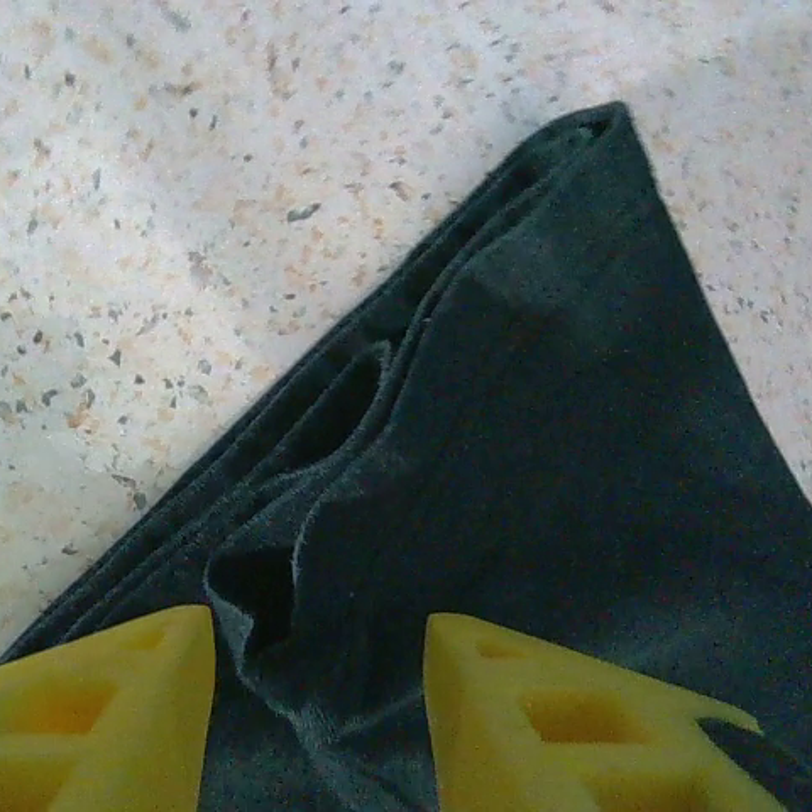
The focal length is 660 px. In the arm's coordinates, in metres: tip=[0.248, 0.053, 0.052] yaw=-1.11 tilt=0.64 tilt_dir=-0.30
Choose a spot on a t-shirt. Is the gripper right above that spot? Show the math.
T-shirt: at (581, 474)
Going straight down, the gripper lands at: (236, 584)
Gap right in the image ~ 0.097 m
Gap up in the image ~ 0.015 m
Image right, in the arm's axes = (cos(yaw), sin(yaw)) = (cos(-1.11), sin(-1.11)) = (0.445, -0.896)
Image up, in the arm's axes = (-sin(yaw), cos(yaw)) = (0.896, 0.445)
Move = gap right * image right + gap up * image up = 0.097 * (0.445, -0.896) + 0.015 * (0.896, 0.445) = (0.057, -0.080) m
New position = tip + move = (0.248, 0.053) + (0.057, -0.080) = (0.305, -0.027) m
Distance to move = sqrt(0.057**2 + (-0.080)**2) = 0.098 m
Lined up (within 0.02 m)? 0.098 >= 0.02, so no
